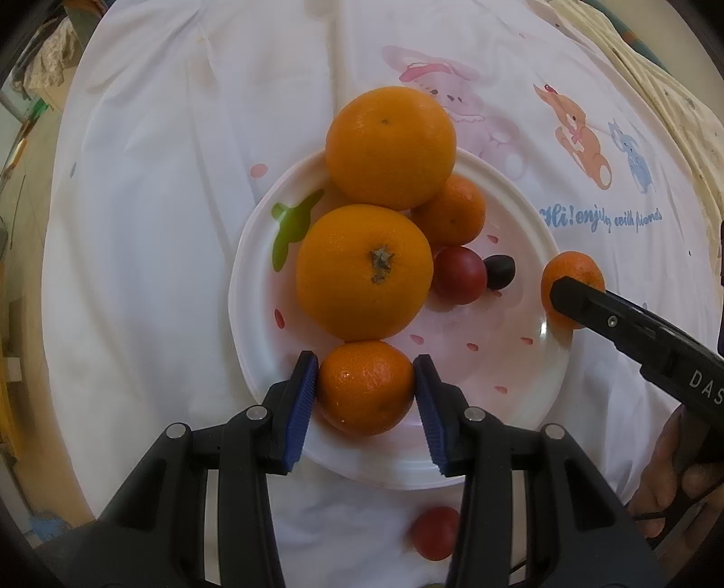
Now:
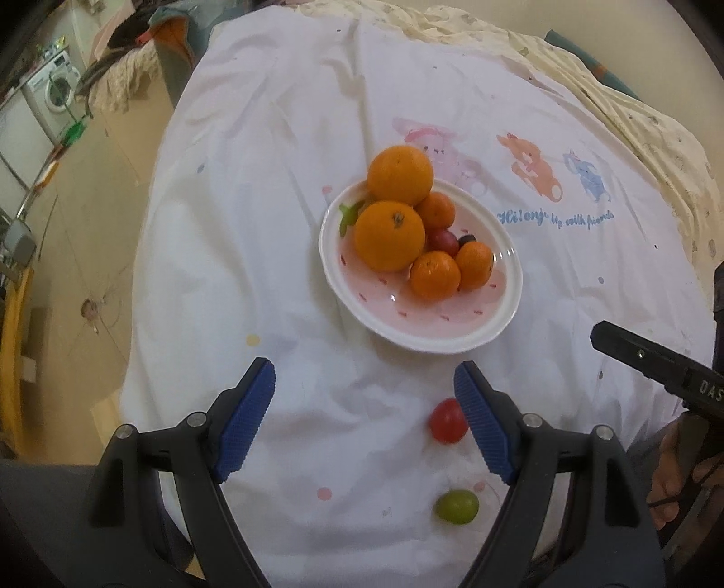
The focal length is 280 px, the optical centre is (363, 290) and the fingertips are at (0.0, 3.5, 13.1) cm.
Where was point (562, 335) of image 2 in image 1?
[596, 397]
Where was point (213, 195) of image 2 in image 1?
[79, 215]
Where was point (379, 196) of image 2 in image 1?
[347, 192]
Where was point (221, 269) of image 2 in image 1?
[98, 342]
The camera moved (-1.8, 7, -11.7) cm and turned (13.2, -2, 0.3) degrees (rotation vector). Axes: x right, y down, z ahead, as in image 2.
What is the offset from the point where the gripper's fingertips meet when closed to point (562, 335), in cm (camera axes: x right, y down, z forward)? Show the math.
In image 1: (596, 397)
Lens distortion: too large to triangulate
Depth by eye ≈ 24.0 cm
Right of the camera ≈ 21.1 cm
Down from the camera ≈ 4.8 cm
Offset = (right, down, depth) − fingertips = (21.1, 4.8, 24.0) − (0.0, 3.5, 13.1) = (21.1, 1.3, 10.9) cm
Between the fingers? no
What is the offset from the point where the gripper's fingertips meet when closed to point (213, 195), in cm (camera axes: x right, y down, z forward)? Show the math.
In image 1: (79, 215)
Lens distortion: too large to triangulate
Depth by eye ≈ 22.2 cm
Right of the camera ≈ -13.9 cm
Down from the camera ≈ -8.8 cm
Offset = (right, down, depth) − fingertips = (-13.9, -8.8, 22.2) − (0.0, 3.5, 13.1) = (-13.9, -12.3, 9.1) cm
Between the fingers? no
